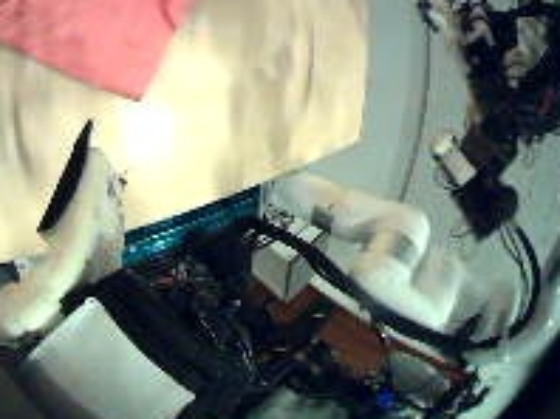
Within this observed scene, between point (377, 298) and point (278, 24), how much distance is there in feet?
1.420

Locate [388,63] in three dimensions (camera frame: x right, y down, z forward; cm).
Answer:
(56.0, -61.8, 82.6)

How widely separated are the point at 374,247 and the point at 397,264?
0.044 metres

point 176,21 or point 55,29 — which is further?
point 176,21

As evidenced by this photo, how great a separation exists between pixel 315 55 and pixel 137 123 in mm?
356

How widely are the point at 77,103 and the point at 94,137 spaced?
1.57 inches

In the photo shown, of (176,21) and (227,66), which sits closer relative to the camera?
(176,21)

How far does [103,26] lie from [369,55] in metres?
1.122

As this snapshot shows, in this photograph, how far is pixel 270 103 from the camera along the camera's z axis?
0.317 meters

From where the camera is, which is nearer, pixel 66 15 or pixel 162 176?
pixel 66 15

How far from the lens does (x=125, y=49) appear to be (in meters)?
0.125

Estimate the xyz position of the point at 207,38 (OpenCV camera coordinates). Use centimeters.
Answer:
(-7.7, -20.0, 18.8)

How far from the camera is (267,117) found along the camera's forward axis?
1.074 ft

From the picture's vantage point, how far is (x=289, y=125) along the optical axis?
38.1cm

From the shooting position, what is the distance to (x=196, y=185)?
284 mm

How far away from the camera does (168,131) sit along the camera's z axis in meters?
0.214

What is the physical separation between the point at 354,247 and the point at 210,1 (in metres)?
1.522

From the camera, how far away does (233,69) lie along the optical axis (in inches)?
9.32

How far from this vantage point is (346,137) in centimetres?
60.3

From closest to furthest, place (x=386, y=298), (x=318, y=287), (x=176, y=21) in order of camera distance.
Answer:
1. (x=176, y=21)
2. (x=386, y=298)
3. (x=318, y=287)

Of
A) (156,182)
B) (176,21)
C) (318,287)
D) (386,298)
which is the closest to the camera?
(176,21)

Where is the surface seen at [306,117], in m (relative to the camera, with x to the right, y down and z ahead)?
(0.061, -0.180, 0.412)

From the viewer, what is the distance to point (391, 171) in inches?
43.46
